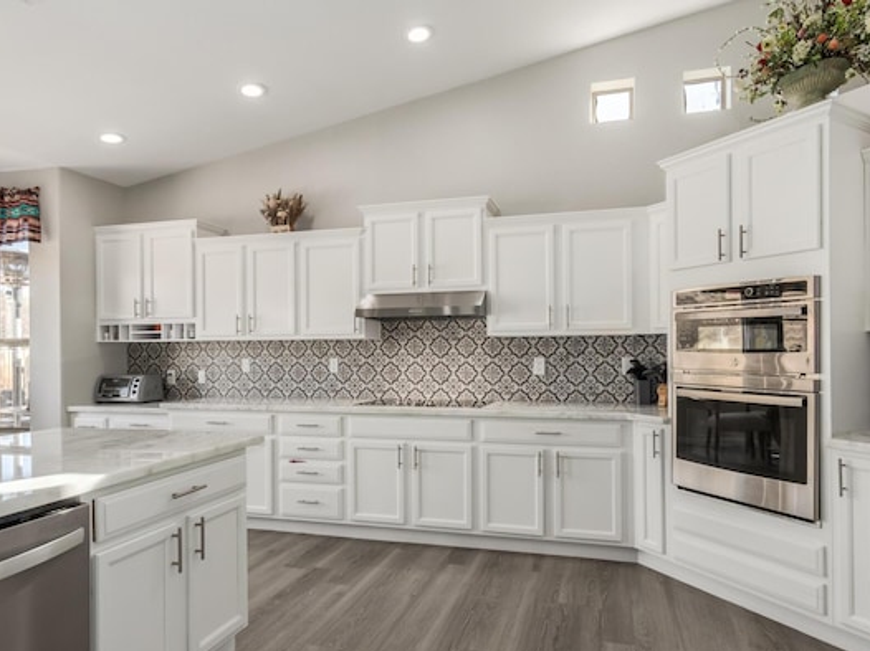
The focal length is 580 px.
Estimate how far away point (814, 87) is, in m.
2.65
